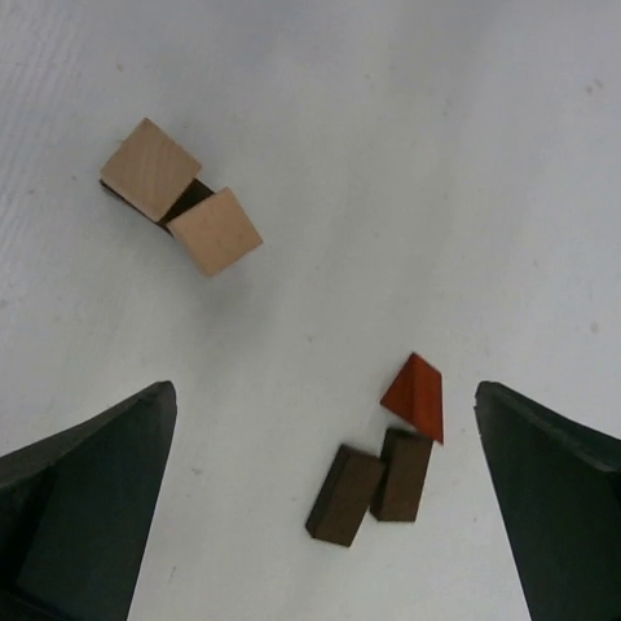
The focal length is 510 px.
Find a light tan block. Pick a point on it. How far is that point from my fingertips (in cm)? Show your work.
Where the fingertips would meet: pixel (331, 379), depth ≈ 14.9 cm
Light tan block: pixel (152, 168), depth ≈ 21.0 cm
Forward = object depth - fingertip depth = 21.0 - 14.9 = 6.1 cm
Right of the fingertips ≈ -7.5 cm
Down from the fingertips ≈ -8.0 cm
Straight-line distance = √(forward² + right² + down²) = √(6.1² + (-7.5)² + (-8.0)²) = 12.5 cm
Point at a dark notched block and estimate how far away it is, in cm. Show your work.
Location: (356, 471)
Edge pixels: (326, 540), (365, 452)
Size in pixels = √((365 - 326)² + (540 - 452)²) = 96 px
Actual size ≈ 5.9 cm
Depth = focal length · actual size / size in pixels = 510 · 5.9 / 96 = 31.3 cm
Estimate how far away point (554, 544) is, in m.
0.099
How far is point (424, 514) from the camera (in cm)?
35.4
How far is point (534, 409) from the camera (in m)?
0.115
